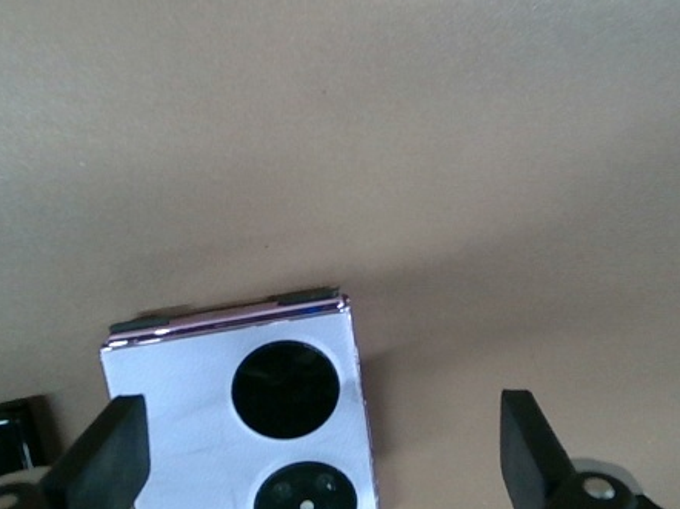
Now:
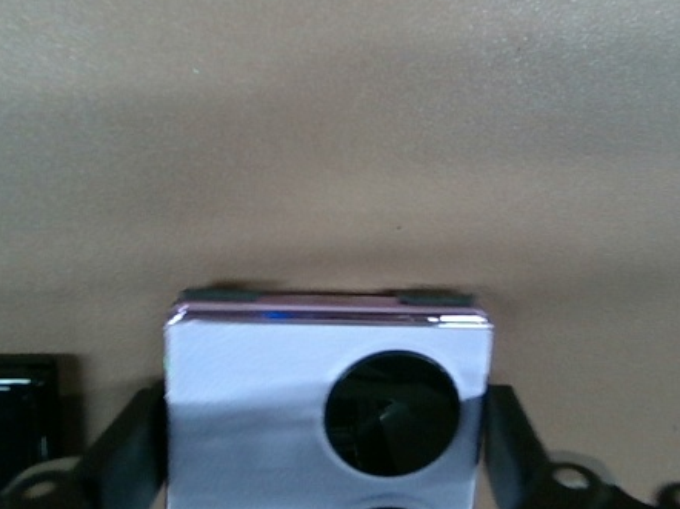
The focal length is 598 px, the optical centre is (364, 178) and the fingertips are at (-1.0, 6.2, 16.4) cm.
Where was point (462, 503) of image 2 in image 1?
[358, 449]
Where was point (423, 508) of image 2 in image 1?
[327, 458]
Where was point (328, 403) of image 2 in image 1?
[234, 391]
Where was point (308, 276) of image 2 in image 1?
[208, 296]
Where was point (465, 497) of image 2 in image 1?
[360, 444]
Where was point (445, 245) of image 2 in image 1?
[308, 253]
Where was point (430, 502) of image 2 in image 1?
[332, 452]
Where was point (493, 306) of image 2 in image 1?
[359, 293]
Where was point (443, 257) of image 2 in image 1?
[310, 263]
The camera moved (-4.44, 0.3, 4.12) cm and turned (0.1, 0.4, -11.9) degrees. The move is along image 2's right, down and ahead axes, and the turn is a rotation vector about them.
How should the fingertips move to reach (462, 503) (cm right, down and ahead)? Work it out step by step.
In image 1: (358, 449)
Lens distortion: small
Corrected for the turn = (358, 449) rotated by (-0.1, -0.4, 11.9) degrees = (298, 443)
Parallax in x = 298 - 462 = -164 px
Pixels from centre = 298 - 364 = -66 px
Depth = (focal length * move right - pixels from centre * move ahead) / parallax = (598 * (-4.44) - (-66) * 4.12) / (-164) = (-2655.12 - (-271.92)) / (-164) = -2383.2 / (-164) = 14.5 cm
Right of the camera = (x - centre x) * depth / focal length = (462 - 364) * 14.5 / 598 = 2.4 cm
Down from the camera = (y - centre y) * depth / focal length = (503 - 178) * 14.5 / 598 = 7.9 cm
From the fingertips = (right, down, depth) - fingertips = (2.4, 7.9, 14.5) - (-1.0, 6.2, 16.4) = (3.4, 1.7, -1.9) cm
Would the fingertips close on that exact spot? maybe
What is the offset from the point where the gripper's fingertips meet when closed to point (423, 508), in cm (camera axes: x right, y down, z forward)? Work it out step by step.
In image 1: (327, 458)
Lens distortion: small
Corrected for the turn = (327, 458) rotated by (-0.1, -0.4, 11.9) degrees = (266, 445)
Parallax in x = 266 - 423 = -157 px
Pixels from centre = 266 - 364 = -98 px
Depth = (focal length * move right - pixels from centre * move ahead) / parallax = (598 * (-4.44) - (-98) * 4.12) / (-157) = (-2655.12 - (-403.76)) / (-157) = -2251.36 / (-157) = 14.3 cm
Right of the camera = (x - centre x) * depth / focal length = (423 - 364) * 14.3 / 598 = 1.4 cm
Down from the camera = (y - centre y) * depth / focal length = (508 - 178) * 14.3 / 598 = 7.9 cm
From the fingertips = (right, down, depth) - fingertips = (1.4, 7.9, 14.3) - (-1.0, 6.2, 16.4) = (2.4, 1.7, -2.1) cm
Would the fingertips close on that exact spot? maybe
